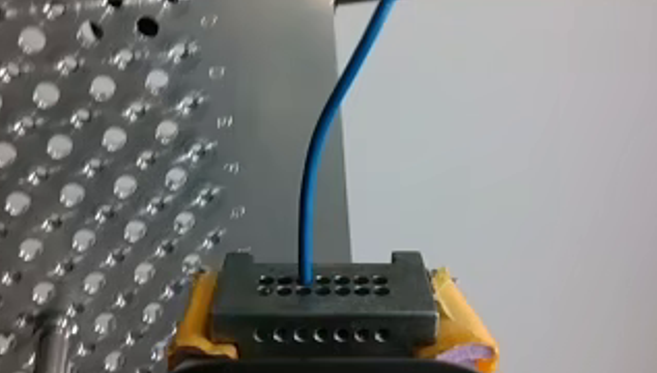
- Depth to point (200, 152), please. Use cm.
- Looks like 25.2 centimeters.
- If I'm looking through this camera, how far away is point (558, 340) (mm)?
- Roughly 1231 millimeters from the viewpoint.
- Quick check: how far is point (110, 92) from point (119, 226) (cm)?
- The distance is about 5.5 centimeters.
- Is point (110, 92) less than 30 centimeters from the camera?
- yes
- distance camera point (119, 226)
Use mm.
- 252 millimeters.
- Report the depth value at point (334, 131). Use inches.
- Roughly 10.4 inches.
